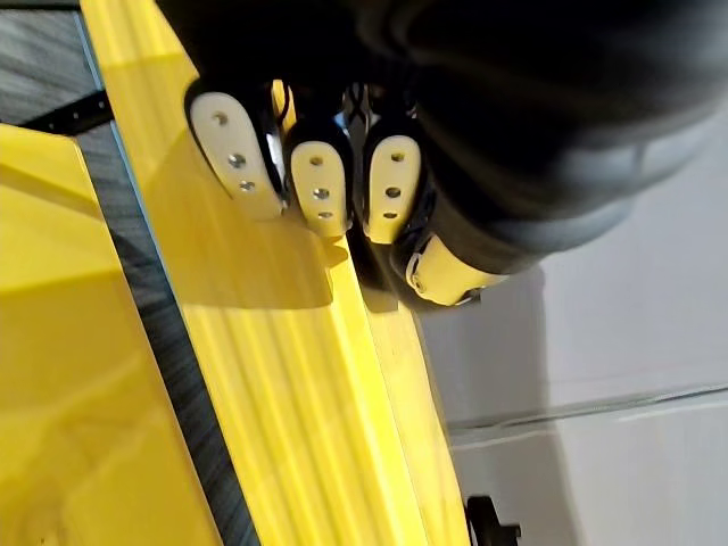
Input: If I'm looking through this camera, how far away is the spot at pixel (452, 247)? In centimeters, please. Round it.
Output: 8 cm
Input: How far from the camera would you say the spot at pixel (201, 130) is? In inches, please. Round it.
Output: 3 in
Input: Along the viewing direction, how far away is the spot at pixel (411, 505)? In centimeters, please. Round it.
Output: 14 cm
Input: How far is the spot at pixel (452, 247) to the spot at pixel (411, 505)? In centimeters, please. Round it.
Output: 11 cm
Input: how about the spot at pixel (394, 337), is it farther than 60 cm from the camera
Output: nope
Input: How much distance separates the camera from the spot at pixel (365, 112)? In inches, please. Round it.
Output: 3 in
